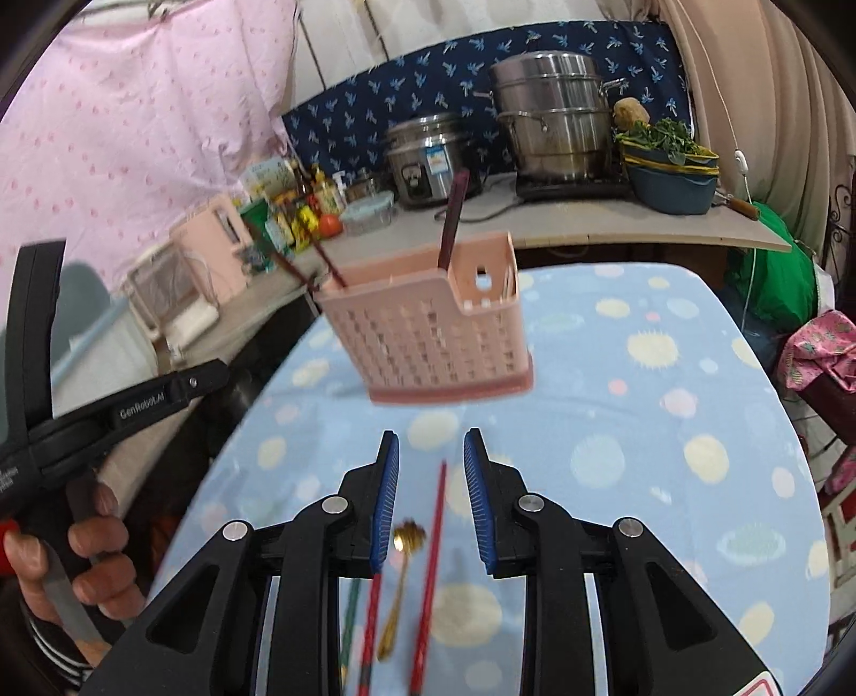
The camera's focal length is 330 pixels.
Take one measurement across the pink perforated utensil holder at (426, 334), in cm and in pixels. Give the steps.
Real span: about 15.6 cm
Edge pixels: (410, 251), (438, 402)
Span in the image = sqrt((438 - 410)^2 + (402 - 251)^2) = 154 px
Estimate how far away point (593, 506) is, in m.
0.211
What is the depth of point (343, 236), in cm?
89.1
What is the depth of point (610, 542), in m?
0.063
